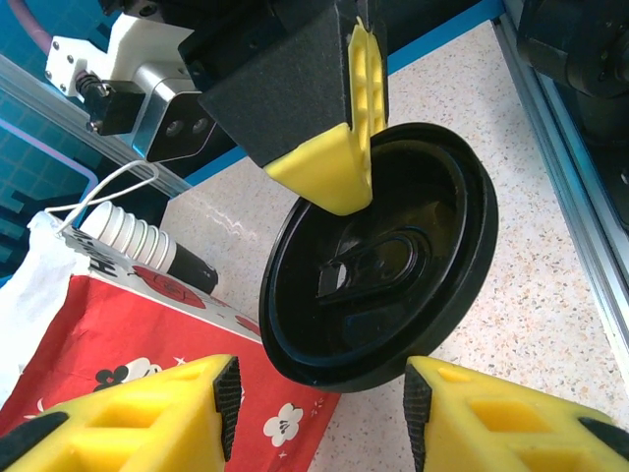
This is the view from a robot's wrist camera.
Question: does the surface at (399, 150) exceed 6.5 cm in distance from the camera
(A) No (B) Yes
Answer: B

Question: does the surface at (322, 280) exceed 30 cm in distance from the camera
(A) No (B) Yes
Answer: A

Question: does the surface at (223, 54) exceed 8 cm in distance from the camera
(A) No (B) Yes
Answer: B

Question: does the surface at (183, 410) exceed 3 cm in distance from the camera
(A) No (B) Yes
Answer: B

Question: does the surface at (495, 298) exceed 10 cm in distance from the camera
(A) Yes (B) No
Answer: A

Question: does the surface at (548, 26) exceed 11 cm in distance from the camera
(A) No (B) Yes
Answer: B

